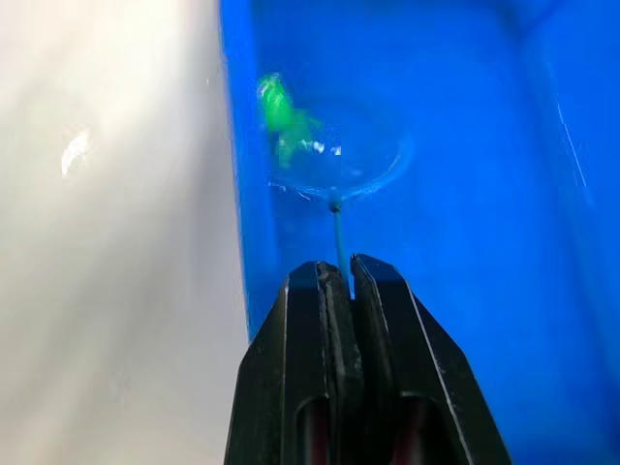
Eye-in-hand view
How far back from point 276,149 is point 34,134 along the optical axis?
Options: 0.6 in | 1.9 in | 3.4 in | 1.1 in

1.1 in

Which one is more in the foreground, point 431,348 or point 519,19?
Options: point 431,348 | point 519,19

point 431,348

In three-dimensional space, how far apart are point 329,148 and point 144,123?
Options: 4.3 in | 2.1 in

4.3 in

What distance separates point 329,148 from the camera?
Options: 1.6 in | 6.9 in | 3.3 in

6.9 in

